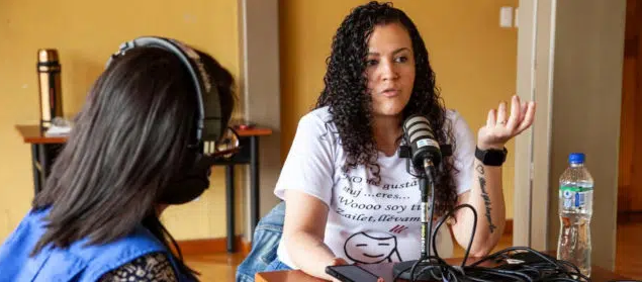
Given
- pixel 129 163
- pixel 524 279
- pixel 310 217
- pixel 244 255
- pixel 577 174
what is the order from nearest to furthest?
pixel 129 163
pixel 524 279
pixel 310 217
pixel 577 174
pixel 244 255

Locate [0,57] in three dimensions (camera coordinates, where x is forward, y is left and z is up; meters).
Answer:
(3.91, 1.67, 0.44)

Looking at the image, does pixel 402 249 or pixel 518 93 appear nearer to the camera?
pixel 402 249

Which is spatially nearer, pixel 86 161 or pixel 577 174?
pixel 86 161

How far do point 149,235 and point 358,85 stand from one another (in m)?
1.05

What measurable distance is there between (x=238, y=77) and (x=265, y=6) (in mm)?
429

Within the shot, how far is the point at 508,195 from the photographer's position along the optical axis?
190 inches

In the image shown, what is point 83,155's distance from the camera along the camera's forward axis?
106cm

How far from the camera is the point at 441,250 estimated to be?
2082mm

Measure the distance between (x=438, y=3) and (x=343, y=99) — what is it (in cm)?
273

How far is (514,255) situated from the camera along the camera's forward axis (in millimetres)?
1709

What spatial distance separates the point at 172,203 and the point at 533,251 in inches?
34.7

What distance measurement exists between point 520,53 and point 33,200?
1.83 m

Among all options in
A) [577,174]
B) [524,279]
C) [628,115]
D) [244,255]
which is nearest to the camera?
[524,279]

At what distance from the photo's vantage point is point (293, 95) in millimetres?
4387

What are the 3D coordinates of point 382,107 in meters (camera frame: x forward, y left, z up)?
(1.99, -0.16, 0.09)

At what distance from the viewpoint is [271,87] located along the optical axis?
4215mm

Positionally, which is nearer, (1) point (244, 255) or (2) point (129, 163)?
(2) point (129, 163)

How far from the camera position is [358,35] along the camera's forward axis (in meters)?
2.02

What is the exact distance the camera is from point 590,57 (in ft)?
8.02

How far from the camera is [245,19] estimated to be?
4117 millimetres

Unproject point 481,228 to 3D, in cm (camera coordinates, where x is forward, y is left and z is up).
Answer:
(190, -41, -22)

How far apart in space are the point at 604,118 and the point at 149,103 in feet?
6.14
